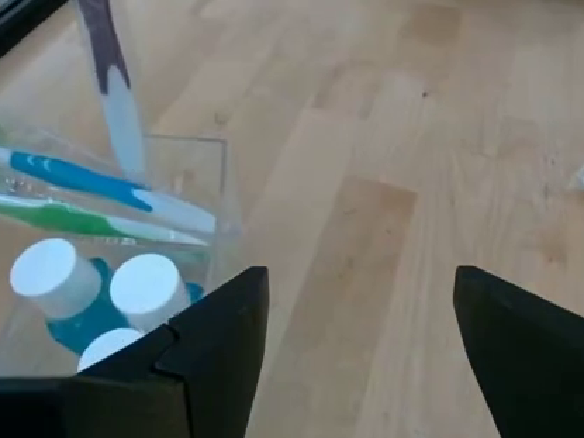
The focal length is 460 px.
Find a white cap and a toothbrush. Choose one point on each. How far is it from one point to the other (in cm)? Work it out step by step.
White cap: at (149, 296), depth ≈ 14.6 cm
Toothbrush: at (127, 119), depth ≈ 19.0 cm
Gap in the image plane ≈ 7.0 cm
Depth gap = 19.0 - 14.6 = 4.4 cm
Straight-line distance = sqrt(gap in the image plane^2 + depth gap^2) = sqrt(7.0^2 + 4.4^2) = 8.3 cm
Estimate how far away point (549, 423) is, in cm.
7.0
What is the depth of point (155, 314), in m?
0.145
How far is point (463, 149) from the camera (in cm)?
31.1
